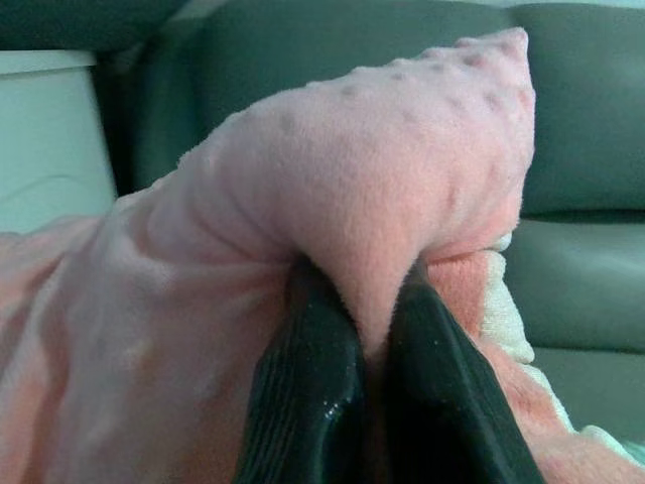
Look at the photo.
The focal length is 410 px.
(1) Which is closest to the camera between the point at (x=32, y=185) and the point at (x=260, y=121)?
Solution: the point at (x=260, y=121)
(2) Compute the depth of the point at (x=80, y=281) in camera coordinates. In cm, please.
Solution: 13 cm
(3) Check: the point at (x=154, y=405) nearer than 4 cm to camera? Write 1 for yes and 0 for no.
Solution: 0
